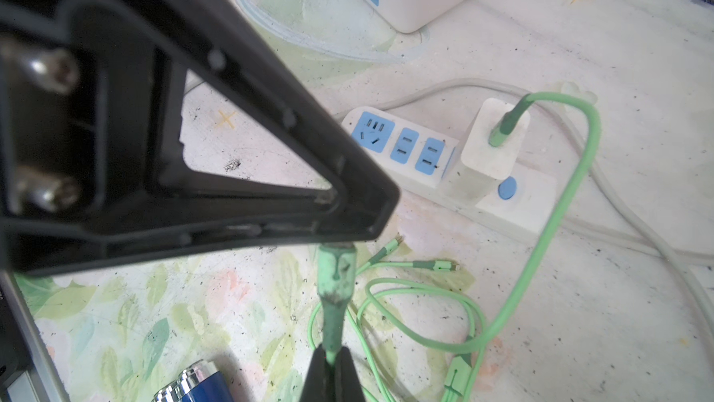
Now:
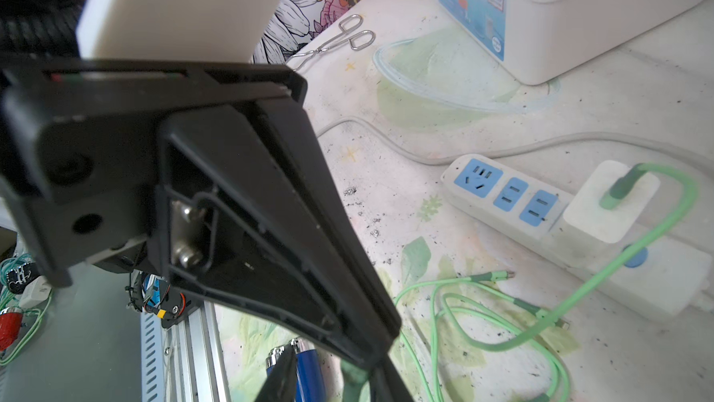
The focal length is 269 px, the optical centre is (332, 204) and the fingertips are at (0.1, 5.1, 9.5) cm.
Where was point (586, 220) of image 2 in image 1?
[481, 160]
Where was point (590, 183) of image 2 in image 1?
[479, 124]
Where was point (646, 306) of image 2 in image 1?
[519, 230]
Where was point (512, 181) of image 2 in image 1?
[404, 132]
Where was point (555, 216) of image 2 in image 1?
[445, 161]
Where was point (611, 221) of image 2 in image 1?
[500, 158]
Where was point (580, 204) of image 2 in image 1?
[473, 145]
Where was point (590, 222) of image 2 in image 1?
[484, 162]
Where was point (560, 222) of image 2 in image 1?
[456, 166]
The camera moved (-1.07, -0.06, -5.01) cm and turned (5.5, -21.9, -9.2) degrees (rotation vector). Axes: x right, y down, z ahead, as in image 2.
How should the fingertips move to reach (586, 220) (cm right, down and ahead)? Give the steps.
In image 1: (481, 160)
Lens distortion: small
Without the rotation = (481, 160) rotated by (-5.5, 21.9, 9.2) degrees = (666, 218)
Shift in x = 666 - 586 = 80 px
Pixels from centre = 666 - 332 = 334 px
Depth = (focal length * move right - pixels from centre * move ahead) / shift = (269 * (-1.07) - 334 * (-5.01)) / 80 = (-287.83 - (-1673.34)) / 80 = 1385.51 / 80 = 17.3 cm
Right of the camera = (x - centre x) * depth / focal length = (586 - 332) * 17.3 / 269 = 16.3 cm
Down from the camera = (y - centre y) * depth / focal length = (220 - 204) * 17.3 / 269 = 1.0 cm
Offset = (right, down, depth) - fingertips = (16.3, 1.0, 17.3) - (0.1, 5.1, 9.5) = (16.2, -4.1, 7.8) cm
Would closing now pinch that exact spot? no
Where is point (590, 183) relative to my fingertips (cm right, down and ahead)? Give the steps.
In image 1: (479, 124)
Lens distortion: small
Without the rotation = (479, 124) rotated by (-5.5, 21.9, 9.2) degrees = (667, 170)
Shift in x = 667 - 590 = 77 px
Pixels from centre = 667 - 332 = 335 px
Depth = (focal length * move right - pixels from centre * move ahead) / shift = (269 * (-1.07) - 335 * (-5.01)) / 77 = (-287.83 - (-1678.35)) / 77 = 1390.52 / 77 = 18.1 cm
Right of the camera = (x - centre x) * depth / focal length = (590 - 332) * 18.1 / 269 = 17.4 cm
Down from the camera = (y - centre y) * depth / focal length = (183 - 204) * 18.1 / 269 = -1.4 cm
Offset = (right, down, depth) - fingertips = (17.4, -1.4, 18.1) - (0.1, 5.1, 9.5) = (17.3, -6.5, 8.6) cm
Would closing now pinch that exact spot? no
